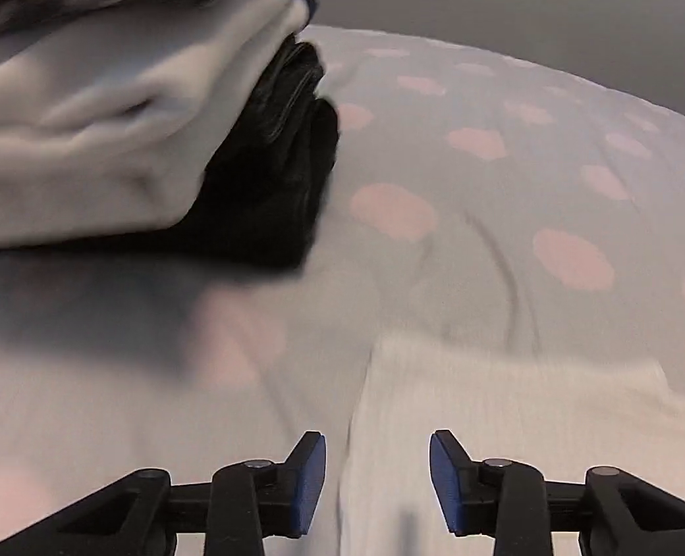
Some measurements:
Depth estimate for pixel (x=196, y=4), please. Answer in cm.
around 17.7 cm

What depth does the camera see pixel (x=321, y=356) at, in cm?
around 26.3 cm

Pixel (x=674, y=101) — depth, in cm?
around 139.9 cm

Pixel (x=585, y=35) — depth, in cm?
around 138.5 cm

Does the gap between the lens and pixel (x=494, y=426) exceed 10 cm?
yes

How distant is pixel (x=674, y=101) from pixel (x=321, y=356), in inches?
around 70.6 in

